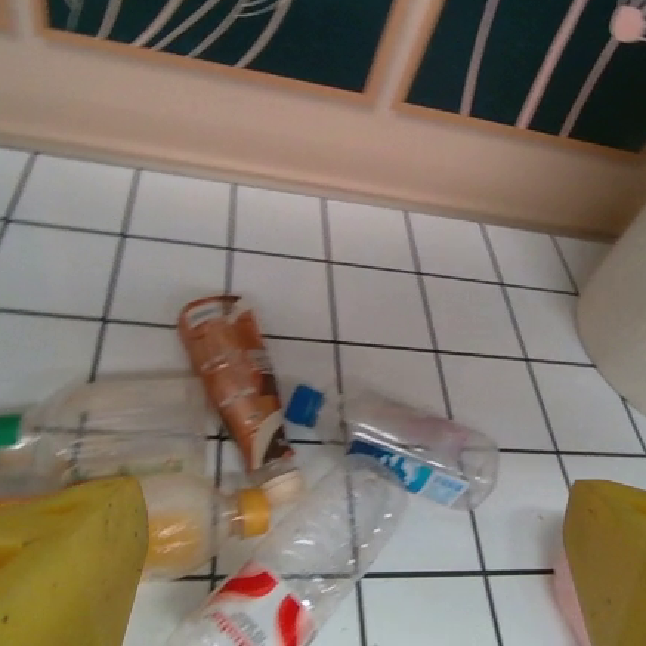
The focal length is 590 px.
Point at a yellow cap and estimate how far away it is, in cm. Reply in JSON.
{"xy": [253, 504], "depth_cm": 37.6}
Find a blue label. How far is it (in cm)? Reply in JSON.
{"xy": [420, 479], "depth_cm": 42.7}
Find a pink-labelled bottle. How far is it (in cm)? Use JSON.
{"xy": [309, 563], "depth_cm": 40.0}
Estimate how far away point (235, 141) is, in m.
0.642
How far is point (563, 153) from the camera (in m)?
0.696
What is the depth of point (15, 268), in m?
0.491
